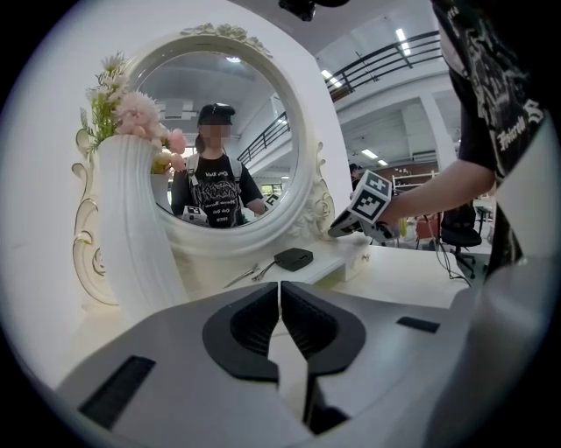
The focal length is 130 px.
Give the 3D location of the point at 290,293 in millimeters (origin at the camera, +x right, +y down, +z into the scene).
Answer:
(7, 50, 84)

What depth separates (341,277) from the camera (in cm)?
31.1

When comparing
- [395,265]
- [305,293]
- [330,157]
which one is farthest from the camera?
[330,157]

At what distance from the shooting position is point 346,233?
1.056ft

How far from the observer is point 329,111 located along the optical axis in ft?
1.734

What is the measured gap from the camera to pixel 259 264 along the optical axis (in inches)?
10.79

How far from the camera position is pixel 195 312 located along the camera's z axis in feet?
0.181

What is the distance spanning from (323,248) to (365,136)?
151.55 inches

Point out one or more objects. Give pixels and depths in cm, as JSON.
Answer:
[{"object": "black compact", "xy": [292, 258], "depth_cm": 26.3}]

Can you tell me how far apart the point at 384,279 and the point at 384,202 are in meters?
0.213

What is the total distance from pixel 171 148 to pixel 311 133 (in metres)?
0.378

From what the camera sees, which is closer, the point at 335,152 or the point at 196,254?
the point at 196,254

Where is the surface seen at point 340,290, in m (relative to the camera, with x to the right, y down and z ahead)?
(0.147, 0.170, 0.282)

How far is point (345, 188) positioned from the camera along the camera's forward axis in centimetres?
56.3

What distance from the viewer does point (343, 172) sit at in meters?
0.554

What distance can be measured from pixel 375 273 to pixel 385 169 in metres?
5.105

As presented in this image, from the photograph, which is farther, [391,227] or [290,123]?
[290,123]

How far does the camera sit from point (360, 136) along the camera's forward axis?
2.751 m
